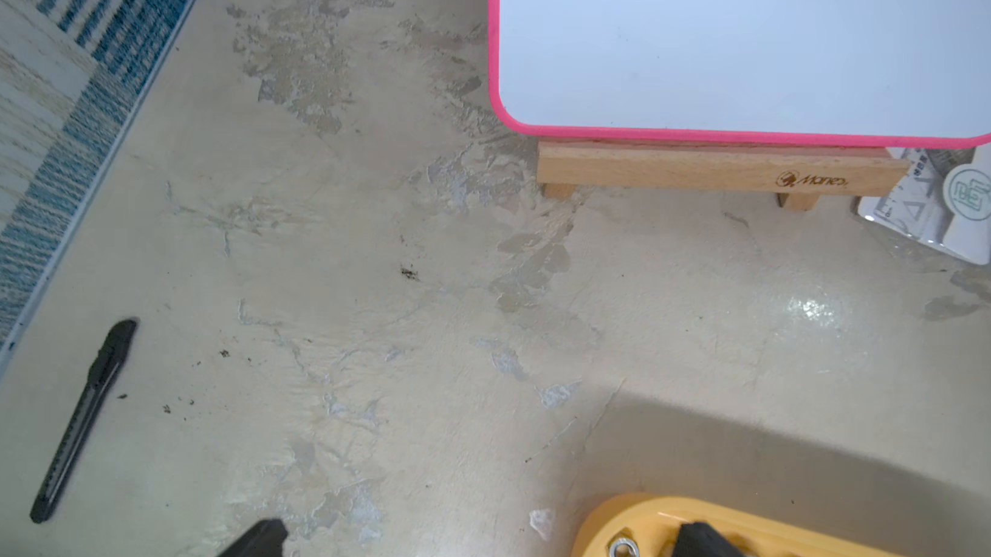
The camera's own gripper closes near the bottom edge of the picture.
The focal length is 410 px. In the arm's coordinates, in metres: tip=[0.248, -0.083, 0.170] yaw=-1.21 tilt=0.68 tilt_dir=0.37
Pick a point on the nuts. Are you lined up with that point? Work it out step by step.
Nuts: at (623, 552)
Where the gripper would land if lowered vertically: (491, 456)
Offset right in the picture: about 0.075 m
Offset up in the picture: about -0.050 m
Picture right, in the arm's axes = (cos(yaw), sin(yaw)) = (cos(-1.21), sin(-1.21)) = (0.353, -0.936)
Picture up, in the arm's axes = (-sin(yaw), cos(yaw)) = (0.936, 0.353)
Move = offset right * picture right + offset up * picture up = 0.075 * (0.353, -0.936) + (-0.050) * (0.936, 0.353) = (-0.020, -0.088) m
Target = tip + move = (0.248, -0.083) + (-0.020, -0.088) = (0.228, -0.171) m
Distance to move = sqrt((-0.020)^2 + (-0.088)^2) = 0.090 m
Lined up (within 0.02 m)? 0.090 >= 0.02, so no
